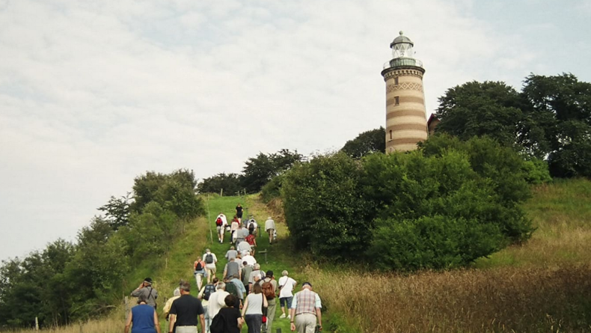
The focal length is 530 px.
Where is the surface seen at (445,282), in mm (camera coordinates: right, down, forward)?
(4787, 3700, 16797)

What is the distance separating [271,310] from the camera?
47.3 feet

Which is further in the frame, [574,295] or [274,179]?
[274,179]

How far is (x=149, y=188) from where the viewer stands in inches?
2260

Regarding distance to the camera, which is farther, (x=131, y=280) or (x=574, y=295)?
(x=131, y=280)

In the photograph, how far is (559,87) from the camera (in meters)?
45.3

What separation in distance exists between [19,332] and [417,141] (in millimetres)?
35289

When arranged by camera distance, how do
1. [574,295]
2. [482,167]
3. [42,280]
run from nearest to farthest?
[574,295]
[482,167]
[42,280]

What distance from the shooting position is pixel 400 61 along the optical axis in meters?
52.5

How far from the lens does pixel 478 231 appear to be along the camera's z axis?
76.6 ft

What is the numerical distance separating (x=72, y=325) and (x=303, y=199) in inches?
478

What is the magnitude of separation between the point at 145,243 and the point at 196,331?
66.1ft

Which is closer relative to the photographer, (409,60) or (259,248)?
(259,248)

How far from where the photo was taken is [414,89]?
51281mm

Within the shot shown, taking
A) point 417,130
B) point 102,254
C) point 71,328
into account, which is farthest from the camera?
point 417,130

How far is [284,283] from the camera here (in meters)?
16.1

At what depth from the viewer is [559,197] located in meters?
39.6

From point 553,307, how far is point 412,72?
42.0 meters

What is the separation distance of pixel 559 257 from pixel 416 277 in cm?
821

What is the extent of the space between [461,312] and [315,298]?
11.9 ft

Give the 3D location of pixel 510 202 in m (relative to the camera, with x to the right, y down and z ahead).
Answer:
(12.51, 2.09, 30.61)

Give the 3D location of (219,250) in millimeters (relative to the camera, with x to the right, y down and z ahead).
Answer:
(-4037, 4455, 27984)

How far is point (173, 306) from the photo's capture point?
35.3 feet
